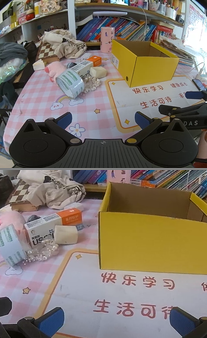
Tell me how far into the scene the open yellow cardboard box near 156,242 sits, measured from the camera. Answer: about 26.3 cm
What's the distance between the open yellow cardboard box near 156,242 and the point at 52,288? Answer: about 19.6 cm
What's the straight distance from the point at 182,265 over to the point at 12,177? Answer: about 92.5 cm
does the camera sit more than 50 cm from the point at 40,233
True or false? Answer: false
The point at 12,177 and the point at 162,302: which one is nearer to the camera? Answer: the point at 162,302
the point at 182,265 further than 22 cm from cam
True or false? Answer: true
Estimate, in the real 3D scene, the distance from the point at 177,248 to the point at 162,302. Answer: about 9.7 cm
